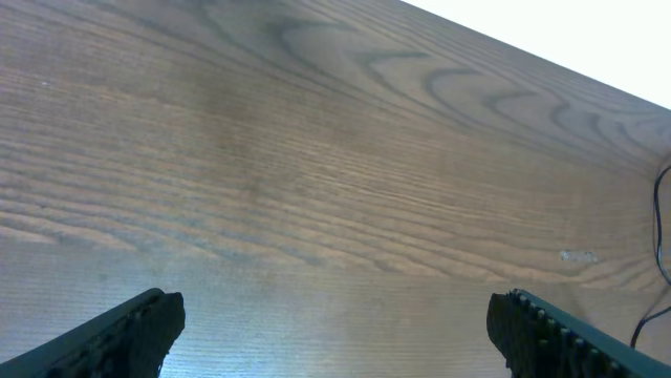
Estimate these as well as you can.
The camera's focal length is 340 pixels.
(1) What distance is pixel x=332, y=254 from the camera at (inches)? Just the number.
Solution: 14.7
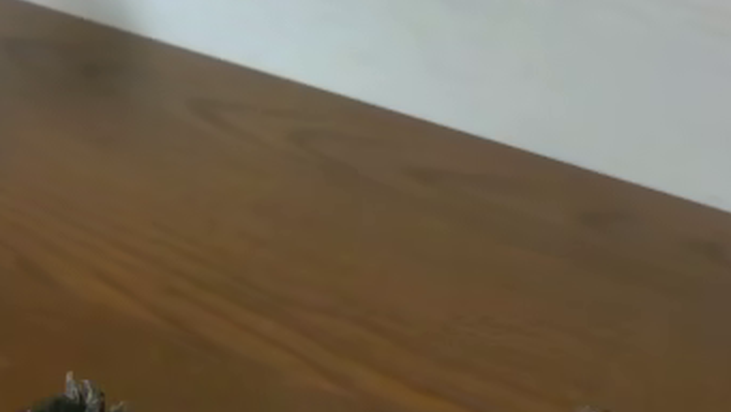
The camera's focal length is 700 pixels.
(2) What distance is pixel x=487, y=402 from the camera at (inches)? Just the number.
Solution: 13.7
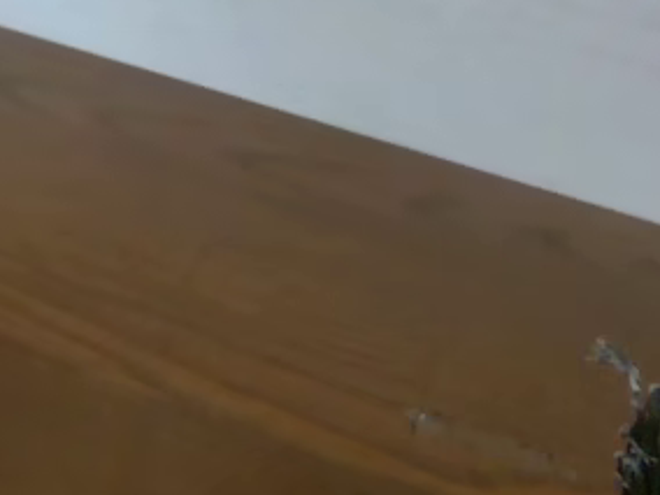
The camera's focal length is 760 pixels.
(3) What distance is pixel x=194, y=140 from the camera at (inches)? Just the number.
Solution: 21.6
